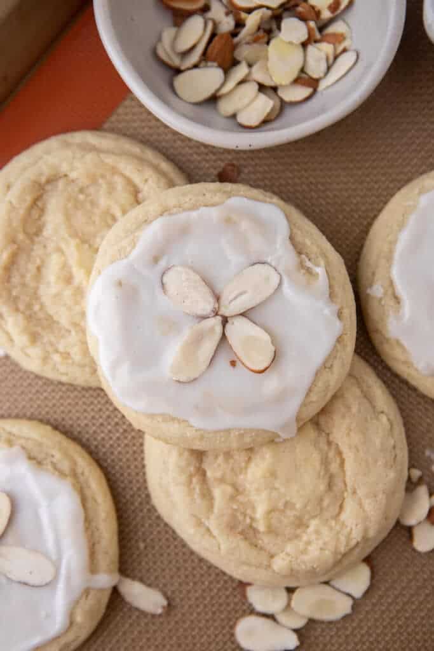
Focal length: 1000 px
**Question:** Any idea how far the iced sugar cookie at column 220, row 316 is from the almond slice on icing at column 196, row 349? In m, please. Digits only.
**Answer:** 0.011

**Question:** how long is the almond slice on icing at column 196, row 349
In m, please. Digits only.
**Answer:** 0.021

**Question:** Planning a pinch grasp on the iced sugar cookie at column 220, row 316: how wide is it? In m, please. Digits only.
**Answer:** 0.075

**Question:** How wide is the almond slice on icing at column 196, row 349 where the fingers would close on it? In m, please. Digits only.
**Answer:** 0.009

